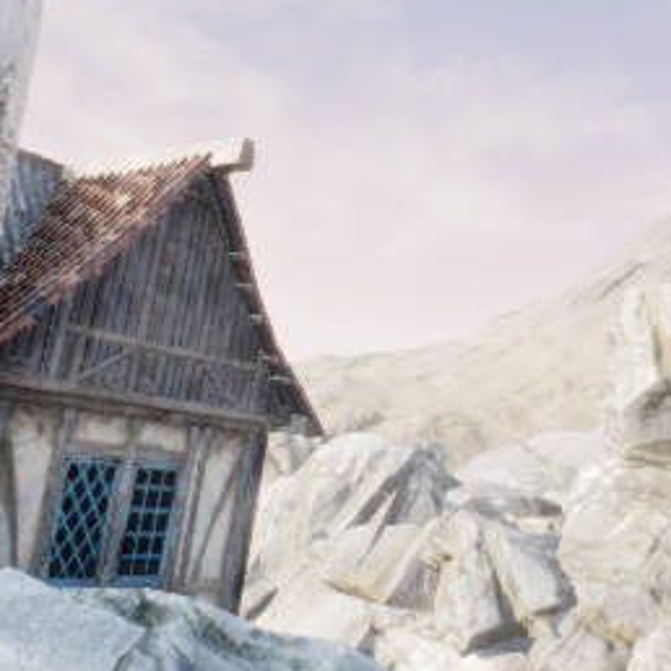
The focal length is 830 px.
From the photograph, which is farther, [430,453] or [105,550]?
[430,453]

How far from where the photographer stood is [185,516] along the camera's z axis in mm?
10039

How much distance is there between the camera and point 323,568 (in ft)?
117

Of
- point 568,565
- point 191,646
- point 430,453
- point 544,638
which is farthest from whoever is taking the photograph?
point 430,453

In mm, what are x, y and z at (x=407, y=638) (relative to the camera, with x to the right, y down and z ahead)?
(2675, 10976, 31744)

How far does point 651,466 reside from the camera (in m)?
36.6

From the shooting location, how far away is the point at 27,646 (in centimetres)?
604

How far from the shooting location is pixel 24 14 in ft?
24.8

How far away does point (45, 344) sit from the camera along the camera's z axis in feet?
27.3

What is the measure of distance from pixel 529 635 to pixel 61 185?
1014 inches

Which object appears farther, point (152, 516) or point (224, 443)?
point (224, 443)

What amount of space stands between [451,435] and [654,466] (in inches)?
858

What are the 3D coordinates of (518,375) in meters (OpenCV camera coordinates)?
(15.67, 3.11, 71.06)

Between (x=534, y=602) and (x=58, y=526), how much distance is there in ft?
84.5

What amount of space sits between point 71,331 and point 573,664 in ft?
84.7

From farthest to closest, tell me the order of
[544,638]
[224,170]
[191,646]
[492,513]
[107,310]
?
1. [492,513]
2. [544,638]
3. [224,170]
4. [107,310]
5. [191,646]

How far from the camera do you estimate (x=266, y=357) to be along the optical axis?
10.5 meters

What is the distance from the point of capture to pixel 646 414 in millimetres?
36374

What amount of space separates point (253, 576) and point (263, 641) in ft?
104

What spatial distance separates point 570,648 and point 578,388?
127ft

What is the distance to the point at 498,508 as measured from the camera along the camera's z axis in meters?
36.9

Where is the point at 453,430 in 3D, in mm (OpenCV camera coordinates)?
(8231, 6273, 58117)

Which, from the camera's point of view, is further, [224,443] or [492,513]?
[492,513]
